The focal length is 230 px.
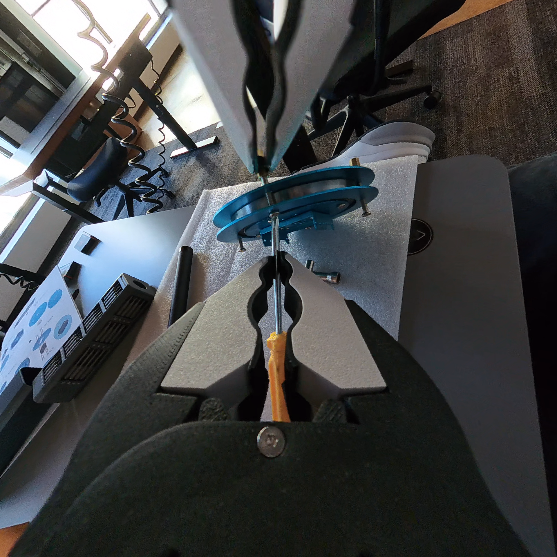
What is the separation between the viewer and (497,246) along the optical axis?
0.159m

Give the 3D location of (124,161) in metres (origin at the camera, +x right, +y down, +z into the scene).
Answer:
(-1.086, -0.829, 1.652)

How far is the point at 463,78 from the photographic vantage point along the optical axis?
3.586 ft

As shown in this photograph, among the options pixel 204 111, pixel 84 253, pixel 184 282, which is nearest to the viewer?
pixel 184 282

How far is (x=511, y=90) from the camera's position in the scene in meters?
0.967

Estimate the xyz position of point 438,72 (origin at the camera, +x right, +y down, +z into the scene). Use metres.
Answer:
(0.807, -1.040, 1.179)

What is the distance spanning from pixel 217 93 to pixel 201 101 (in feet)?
10.206

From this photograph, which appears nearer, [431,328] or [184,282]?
[431,328]

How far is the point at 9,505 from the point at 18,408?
0.108 metres

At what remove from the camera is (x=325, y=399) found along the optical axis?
6.6 centimetres

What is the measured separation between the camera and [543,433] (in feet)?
0.407

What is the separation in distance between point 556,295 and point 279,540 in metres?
0.352

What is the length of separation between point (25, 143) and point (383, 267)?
6.805 feet

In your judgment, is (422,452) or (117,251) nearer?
(422,452)

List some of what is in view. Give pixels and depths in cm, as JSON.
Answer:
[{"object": "printed sheet", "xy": [33, 328], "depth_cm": 41.5}, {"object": "brass standoff", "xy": [261, 167], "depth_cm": 12.5}, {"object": "grey table", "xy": [467, 301], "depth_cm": 15.4}, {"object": "dark bit case", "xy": [93, 340], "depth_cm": 28.1}, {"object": "orange-handled screwdriver", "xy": [277, 376], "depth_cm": 13.1}, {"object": "black rod", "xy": [180, 283], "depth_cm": 27.2}]

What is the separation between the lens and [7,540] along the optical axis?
0.218 m

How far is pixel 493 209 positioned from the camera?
169mm

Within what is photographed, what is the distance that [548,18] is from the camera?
1.020m
